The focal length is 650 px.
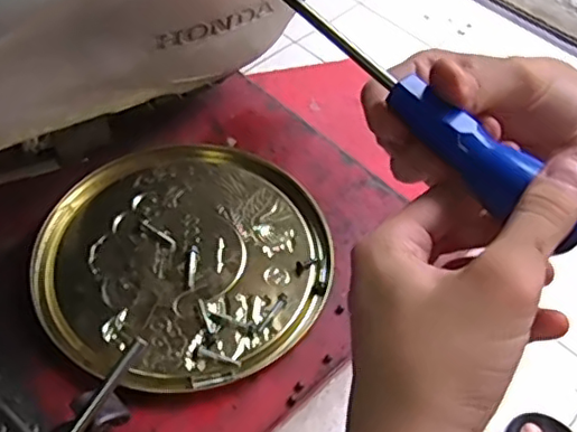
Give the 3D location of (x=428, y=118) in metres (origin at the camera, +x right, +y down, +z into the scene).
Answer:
(0.057, -0.040, 0.265)

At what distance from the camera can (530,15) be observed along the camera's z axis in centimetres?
146.7

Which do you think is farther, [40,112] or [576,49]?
[576,49]

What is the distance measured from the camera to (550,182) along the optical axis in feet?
0.728

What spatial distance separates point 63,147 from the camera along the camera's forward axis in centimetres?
47.9

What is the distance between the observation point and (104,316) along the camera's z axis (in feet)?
1.842

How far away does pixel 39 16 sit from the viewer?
0.334 meters

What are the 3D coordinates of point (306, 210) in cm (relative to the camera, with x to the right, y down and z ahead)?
(1.8, -0.5, 63.9)

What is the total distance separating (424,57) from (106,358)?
14.34 inches

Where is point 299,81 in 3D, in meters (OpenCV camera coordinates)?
(0.019, -0.230, 1.114)

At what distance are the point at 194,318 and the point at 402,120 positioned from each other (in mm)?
339

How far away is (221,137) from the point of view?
2.297ft

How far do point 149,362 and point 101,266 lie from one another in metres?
0.107

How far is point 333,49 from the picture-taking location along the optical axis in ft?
4.260

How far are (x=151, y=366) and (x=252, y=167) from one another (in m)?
0.231

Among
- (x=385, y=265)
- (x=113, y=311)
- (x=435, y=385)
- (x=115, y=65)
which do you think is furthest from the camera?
(x=113, y=311)

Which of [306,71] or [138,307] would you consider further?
[306,71]

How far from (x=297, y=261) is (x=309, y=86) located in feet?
1.852

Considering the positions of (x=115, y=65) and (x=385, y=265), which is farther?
(x=115, y=65)

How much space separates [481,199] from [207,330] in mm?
341

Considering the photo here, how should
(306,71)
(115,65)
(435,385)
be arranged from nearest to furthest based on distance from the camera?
(435,385)
(115,65)
(306,71)

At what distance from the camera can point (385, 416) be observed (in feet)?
0.643

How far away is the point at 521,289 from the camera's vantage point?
0.197 meters
